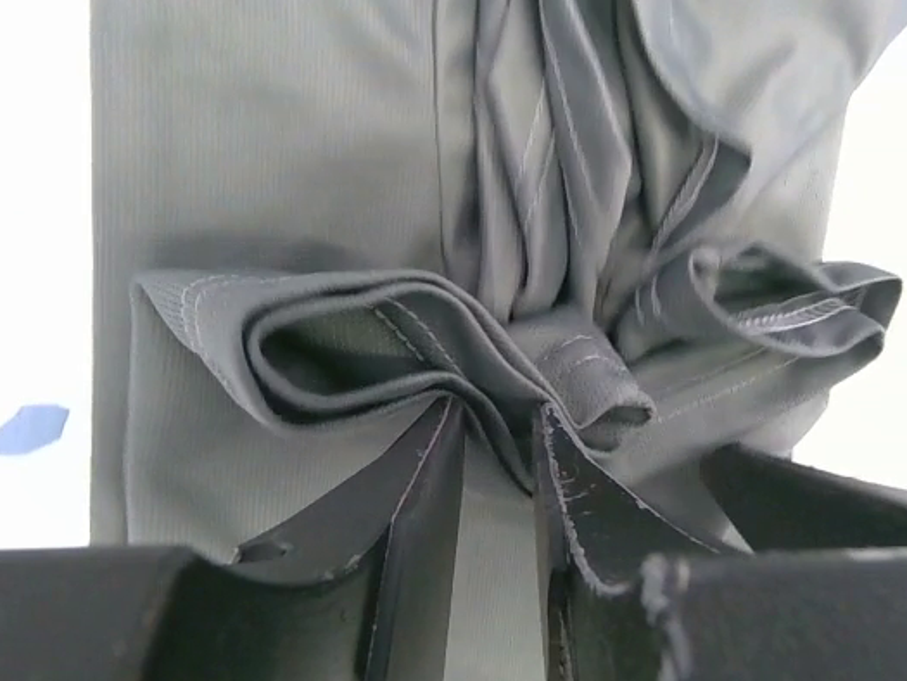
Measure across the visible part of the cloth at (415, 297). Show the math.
Physical size ≈ 21.6 cm
Opposite edges: (97, 297), (897, 297)
Size in the image = 897 - 97 = 800 px
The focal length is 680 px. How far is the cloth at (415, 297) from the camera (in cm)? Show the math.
Depth = focal length × physical size / size in the image = 680 × 21.6 / 800 = 18.4 cm
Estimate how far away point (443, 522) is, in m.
0.134
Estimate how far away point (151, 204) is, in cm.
14.2
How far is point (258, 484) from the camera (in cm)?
16.6
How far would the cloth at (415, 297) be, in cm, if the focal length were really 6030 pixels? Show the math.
Depth = focal length × physical size / size in the image = 6030 × 21.6 / 800 = 162.8 cm
